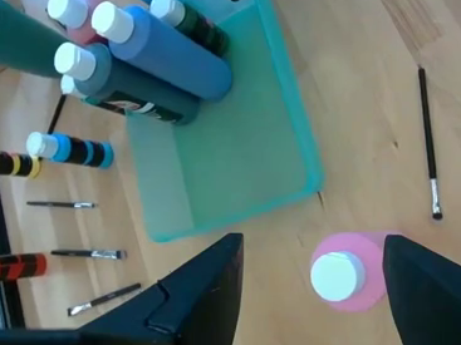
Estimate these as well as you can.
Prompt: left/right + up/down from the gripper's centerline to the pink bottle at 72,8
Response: left: 192 mm, up: 78 mm

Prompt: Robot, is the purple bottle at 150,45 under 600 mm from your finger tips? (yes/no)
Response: yes

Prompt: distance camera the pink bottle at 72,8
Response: approx. 359 mm

